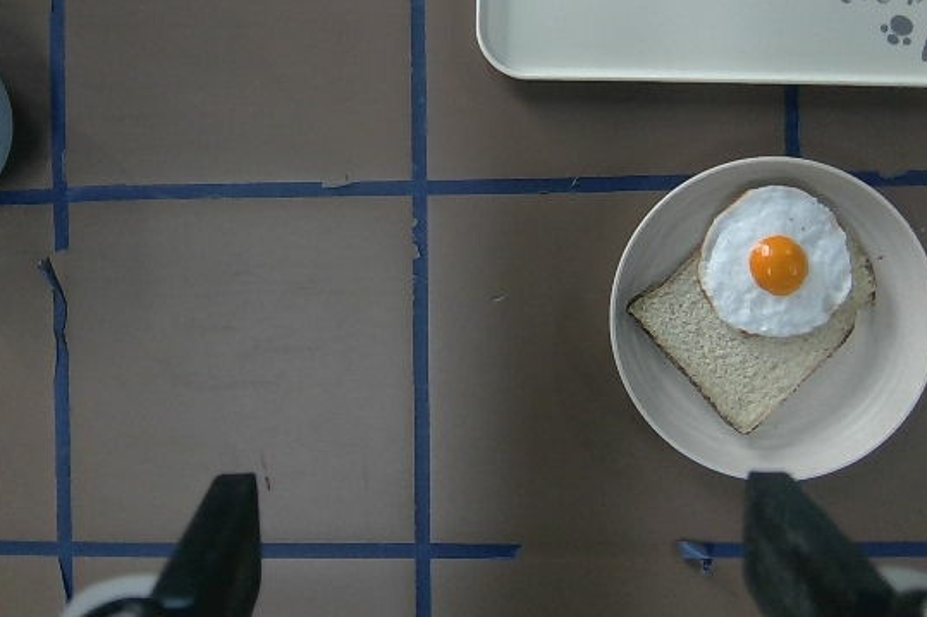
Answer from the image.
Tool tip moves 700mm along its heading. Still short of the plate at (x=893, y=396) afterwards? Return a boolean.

false

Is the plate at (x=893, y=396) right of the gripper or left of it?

right

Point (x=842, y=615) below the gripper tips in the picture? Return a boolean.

true

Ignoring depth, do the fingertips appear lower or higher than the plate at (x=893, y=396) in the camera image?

lower

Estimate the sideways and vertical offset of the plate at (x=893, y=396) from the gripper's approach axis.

269mm to the right, 96mm down

